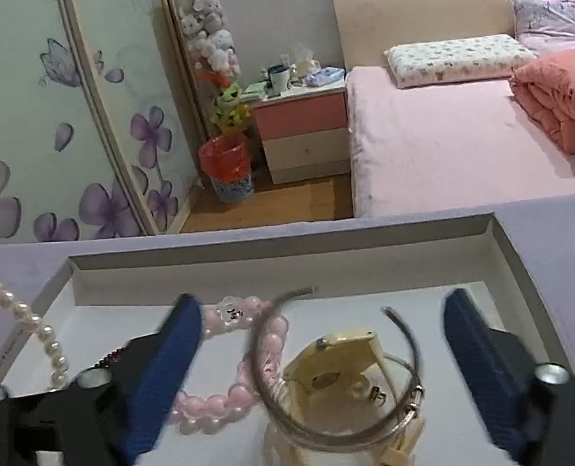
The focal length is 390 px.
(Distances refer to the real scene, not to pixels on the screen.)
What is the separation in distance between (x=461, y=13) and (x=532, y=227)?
1.880 meters

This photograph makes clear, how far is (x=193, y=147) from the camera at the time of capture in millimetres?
2146

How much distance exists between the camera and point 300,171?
1965mm

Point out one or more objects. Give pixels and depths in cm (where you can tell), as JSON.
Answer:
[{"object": "silver open bangle", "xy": [356, 431]}, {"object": "pink bead bracelet", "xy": [223, 402]}, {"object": "cream watch", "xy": [356, 367], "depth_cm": 17.3}, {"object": "grey tray", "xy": [525, 288], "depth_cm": 17.5}]

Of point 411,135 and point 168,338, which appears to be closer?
point 168,338

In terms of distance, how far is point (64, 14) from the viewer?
1113mm

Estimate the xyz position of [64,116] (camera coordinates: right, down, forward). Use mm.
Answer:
(-794, -386, 1177)

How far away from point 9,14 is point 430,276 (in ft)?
4.458

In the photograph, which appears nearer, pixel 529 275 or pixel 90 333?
pixel 529 275

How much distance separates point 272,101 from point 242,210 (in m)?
0.544

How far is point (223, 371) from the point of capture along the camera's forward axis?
8.25 inches

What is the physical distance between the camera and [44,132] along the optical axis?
107.9 centimetres

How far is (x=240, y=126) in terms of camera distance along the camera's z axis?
1995 millimetres

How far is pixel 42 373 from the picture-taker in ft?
0.766

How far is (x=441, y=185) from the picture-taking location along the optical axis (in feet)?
2.891

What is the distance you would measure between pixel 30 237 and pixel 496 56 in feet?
6.075

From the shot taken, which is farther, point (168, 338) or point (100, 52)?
point (100, 52)

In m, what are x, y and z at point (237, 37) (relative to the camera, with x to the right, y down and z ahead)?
(-0.288, -1.052, 1.931)
